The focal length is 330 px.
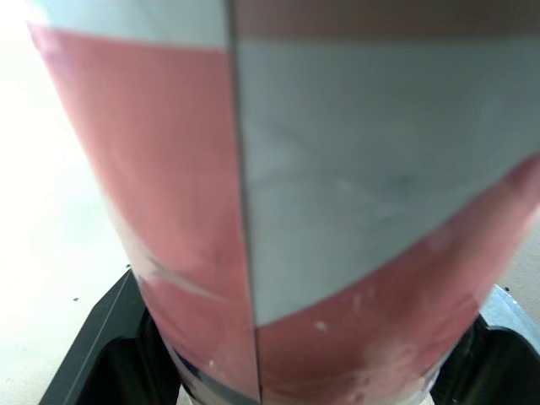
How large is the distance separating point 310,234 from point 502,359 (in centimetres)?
4.7

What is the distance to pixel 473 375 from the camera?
6.5 cm

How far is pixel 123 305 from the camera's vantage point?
0.217 feet

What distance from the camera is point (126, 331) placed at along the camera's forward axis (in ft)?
0.202

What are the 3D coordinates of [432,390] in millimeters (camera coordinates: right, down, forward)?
(35, 41, 72)

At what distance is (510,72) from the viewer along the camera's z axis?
0.150 ft

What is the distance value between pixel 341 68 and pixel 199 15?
0.061 ft

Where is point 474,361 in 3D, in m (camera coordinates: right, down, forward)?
(0.040, 0.032, 0.064)

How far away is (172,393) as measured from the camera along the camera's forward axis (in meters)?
0.072

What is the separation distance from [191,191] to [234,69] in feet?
0.061

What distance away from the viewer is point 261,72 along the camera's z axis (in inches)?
1.64

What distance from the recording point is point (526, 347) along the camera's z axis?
5.8 centimetres

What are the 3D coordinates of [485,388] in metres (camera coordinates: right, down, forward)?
(0.042, 0.037, 0.064)

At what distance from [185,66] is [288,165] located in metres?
0.019

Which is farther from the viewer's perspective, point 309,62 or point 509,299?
point 509,299

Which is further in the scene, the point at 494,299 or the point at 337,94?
the point at 494,299

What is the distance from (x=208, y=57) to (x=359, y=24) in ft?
0.062

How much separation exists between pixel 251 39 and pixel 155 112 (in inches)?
0.66

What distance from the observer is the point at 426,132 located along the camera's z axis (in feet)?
0.150

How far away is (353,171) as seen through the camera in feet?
0.152

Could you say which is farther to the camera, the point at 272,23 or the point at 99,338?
the point at 99,338
